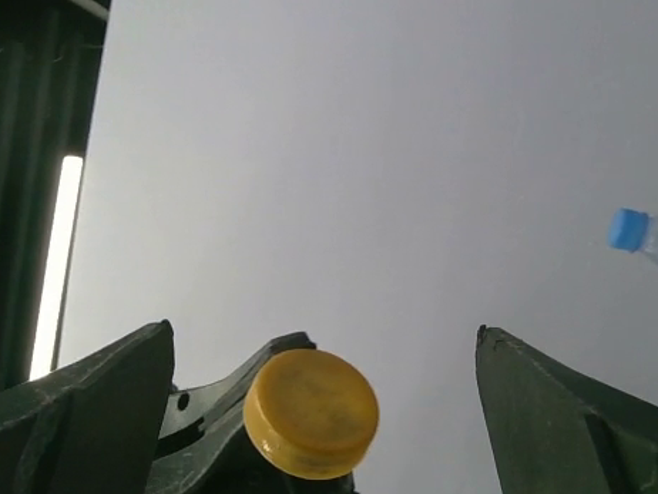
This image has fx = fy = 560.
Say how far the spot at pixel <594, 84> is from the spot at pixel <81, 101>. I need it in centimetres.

I'd say 205 centimetres.

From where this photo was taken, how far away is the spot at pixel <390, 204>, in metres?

0.77 metres, roughly.

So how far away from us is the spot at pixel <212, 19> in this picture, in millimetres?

Estimated at 826 millimetres.

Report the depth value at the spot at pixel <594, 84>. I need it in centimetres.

71 centimetres from the camera.

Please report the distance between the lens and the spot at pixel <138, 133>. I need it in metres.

Approximately 0.86 metres.

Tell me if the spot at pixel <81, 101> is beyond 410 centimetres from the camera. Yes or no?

No

